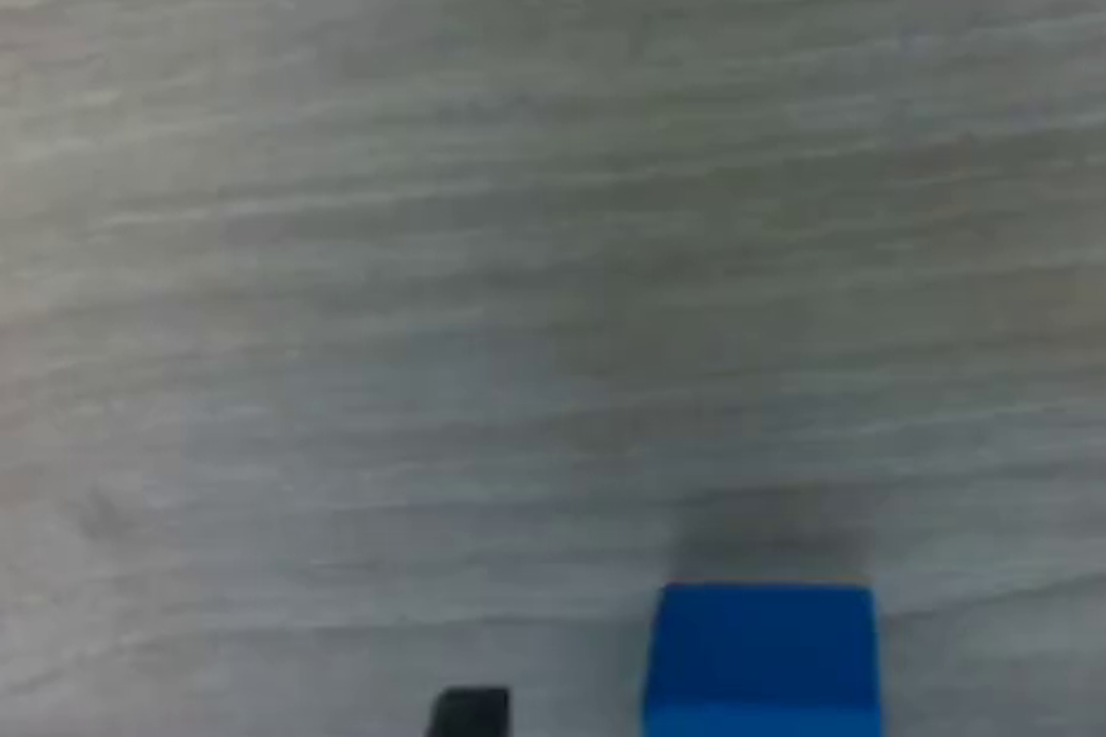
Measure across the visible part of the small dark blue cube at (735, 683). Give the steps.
Physical size ≈ 2.5 cm
Edge pixels: (645, 683), (878, 683)
Size in the image = 878 − 645 = 233 px
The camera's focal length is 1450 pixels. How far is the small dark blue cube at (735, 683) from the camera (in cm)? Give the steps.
Distance = focal length × physical size / size in the image = 1450 × 2.5 / 233 = 15.6 cm
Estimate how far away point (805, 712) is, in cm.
15.1
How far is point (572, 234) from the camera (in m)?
0.169
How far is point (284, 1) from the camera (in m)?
0.167
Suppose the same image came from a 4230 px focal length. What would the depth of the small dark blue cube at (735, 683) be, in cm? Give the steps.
Distance = focal length × physical size / size in the image = 4230 × 2.5 / 233 = 45.4 cm
